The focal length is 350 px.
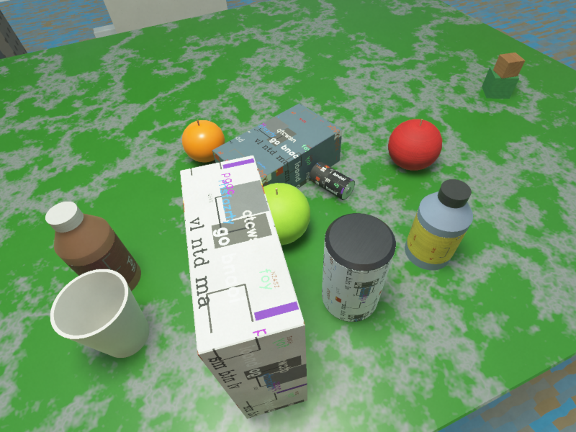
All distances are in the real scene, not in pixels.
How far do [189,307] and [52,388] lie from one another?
158 mm

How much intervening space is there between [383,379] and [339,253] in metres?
0.151

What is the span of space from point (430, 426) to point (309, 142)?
368 millimetres

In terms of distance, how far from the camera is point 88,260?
37.0cm

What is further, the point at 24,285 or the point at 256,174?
the point at 24,285

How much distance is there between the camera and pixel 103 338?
32.9 cm

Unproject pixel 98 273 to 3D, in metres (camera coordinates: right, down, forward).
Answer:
(-0.194, 0.058, 0.358)

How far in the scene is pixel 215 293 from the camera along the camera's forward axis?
21.7 cm

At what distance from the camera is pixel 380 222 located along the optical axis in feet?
1.105

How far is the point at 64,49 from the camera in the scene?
0.885 m

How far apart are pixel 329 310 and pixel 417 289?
0.112 metres

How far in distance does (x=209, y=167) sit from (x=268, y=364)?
0.521ft

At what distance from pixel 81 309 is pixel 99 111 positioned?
0.482m

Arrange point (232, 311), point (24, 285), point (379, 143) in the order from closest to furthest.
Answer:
point (232, 311)
point (24, 285)
point (379, 143)

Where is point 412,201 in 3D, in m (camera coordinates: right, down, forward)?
(0.181, -0.022, 0.511)

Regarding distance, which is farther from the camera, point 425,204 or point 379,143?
point 379,143

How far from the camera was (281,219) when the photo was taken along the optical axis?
0.420 m

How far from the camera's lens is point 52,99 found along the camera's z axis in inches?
29.09

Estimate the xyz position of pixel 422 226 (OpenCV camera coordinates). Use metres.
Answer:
(0.152, 0.012, 0.396)

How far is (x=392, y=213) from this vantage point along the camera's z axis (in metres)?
0.498

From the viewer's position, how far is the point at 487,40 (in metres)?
0.802

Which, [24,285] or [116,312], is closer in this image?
[116,312]

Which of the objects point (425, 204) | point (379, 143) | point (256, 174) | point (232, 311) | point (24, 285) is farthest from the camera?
point (379, 143)
